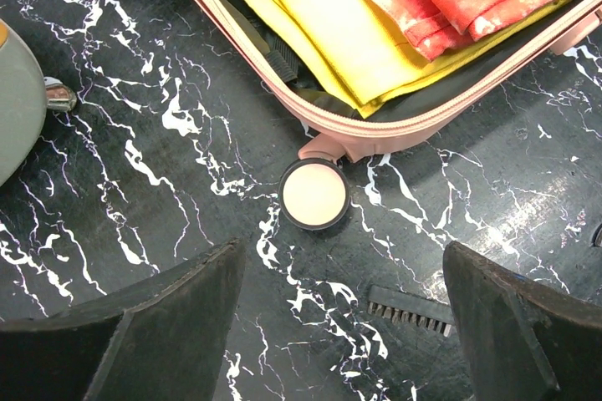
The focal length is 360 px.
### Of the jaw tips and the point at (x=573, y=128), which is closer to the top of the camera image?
The point at (x=573, y=128)

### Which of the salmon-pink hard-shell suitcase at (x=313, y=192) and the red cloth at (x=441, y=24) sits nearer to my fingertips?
The salmon-pink hard-shell suitcase

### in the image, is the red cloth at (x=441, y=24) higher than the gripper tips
Yes

